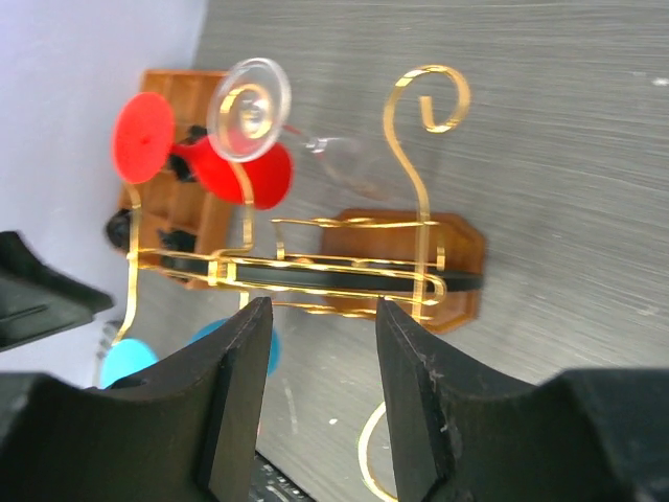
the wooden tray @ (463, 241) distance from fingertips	0.343 meters.
